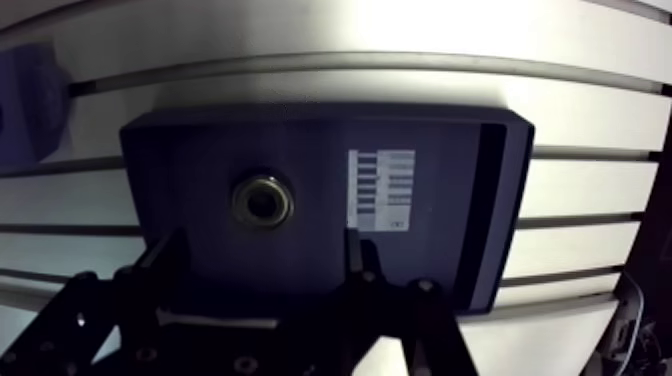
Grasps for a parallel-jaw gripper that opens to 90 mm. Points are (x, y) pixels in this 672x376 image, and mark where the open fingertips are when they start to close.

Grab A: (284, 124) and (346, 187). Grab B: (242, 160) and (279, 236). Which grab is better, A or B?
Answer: B

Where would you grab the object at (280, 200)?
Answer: [[215, 177], [311, 219]]

